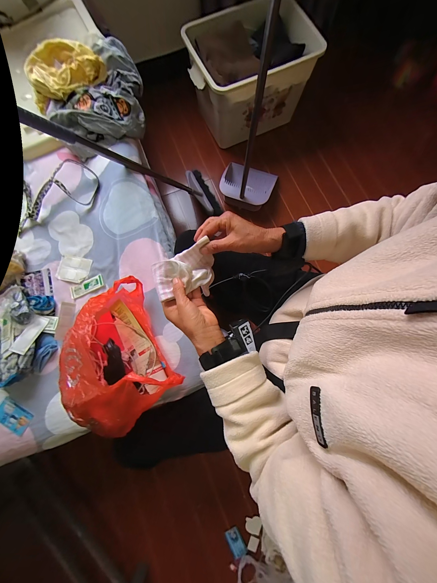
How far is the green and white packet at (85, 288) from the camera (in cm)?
53.3
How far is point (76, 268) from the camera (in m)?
0.543
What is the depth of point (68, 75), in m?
0.537
